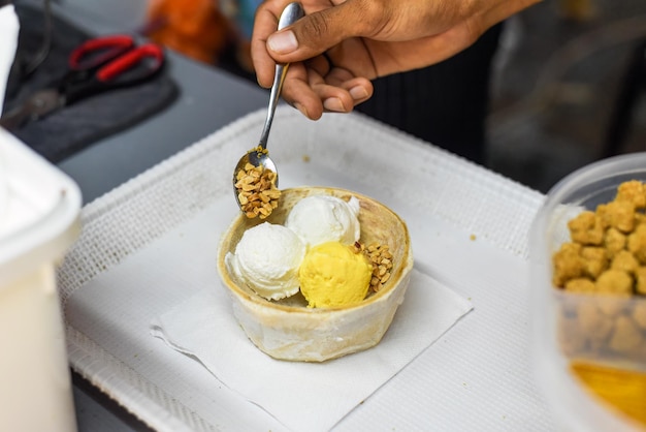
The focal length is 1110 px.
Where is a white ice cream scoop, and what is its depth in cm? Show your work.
Position in the image: (268, 260)
Opposite edges: (249, 228), (290, 295)
Size in pixels = √((290 − 249)² + (295 − 228)²) = 79 px
Actual size ≈ 4.7 cm
Depth = focal length × actual size ÷ size in pixels = 1110 × 4.7 ÷ 79 = 66.0 cm
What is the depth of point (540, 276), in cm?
55.7
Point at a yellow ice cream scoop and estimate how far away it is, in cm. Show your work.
Position in the image: (334, 275)
Opposite edges: (298, 279), (372, 270)
Size in pixels = √((372 − 298)² + (279 − 270)²) = 75 px
Actual size ≈ 4.4 cm
Depth = focal length × actual size ÷ size in pixels = 1110 × 4.4 ÷ 75 = 65.1 cm
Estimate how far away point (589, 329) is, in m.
0.547
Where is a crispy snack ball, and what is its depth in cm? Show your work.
Position in the image: (568, 264)
Opposite edges: (560, 286), (574, 243)
Size in pixels = √((574 − 560)² + (286 − 243)²) = 45 px
Actual size ≈ 2.4 cm
Depth = focal length × actual size ÷ size in pixels = 1110 × 2.4 ÷ 45 = 59.2 cm
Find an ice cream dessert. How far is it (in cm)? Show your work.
Position in the image: (321, 278)
Opposite edges: (243, 328), (408, 233)
Size in pixels = √((408 − 243)² + (328 − 233)²) = 190 px
Actual size ≈ 11.3 cm
Depth = focal length × actual size ÷ size in pixels = 1110 × 11.3 ÷ 190 = 66.0 cm
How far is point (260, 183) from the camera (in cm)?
69.8
